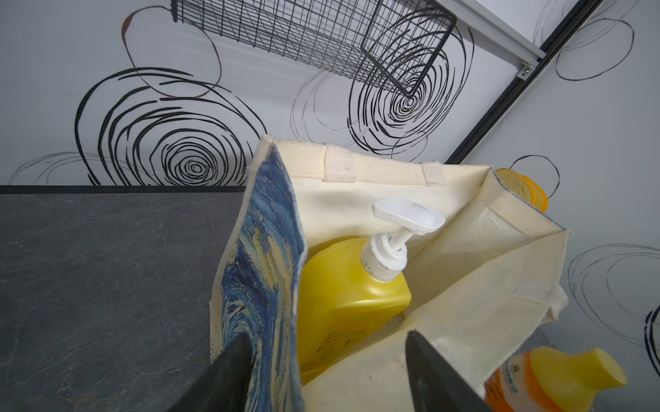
Tool tip moves 7 in along its heading. Still short of the yellow bottle near <354, 288> afterwards? Write 1 for yes and 0 for no. 0
Is the yellow bottle near <354, 288> positioned to the left or right of the gripper in this frame? Tell me briefly. Should be right.
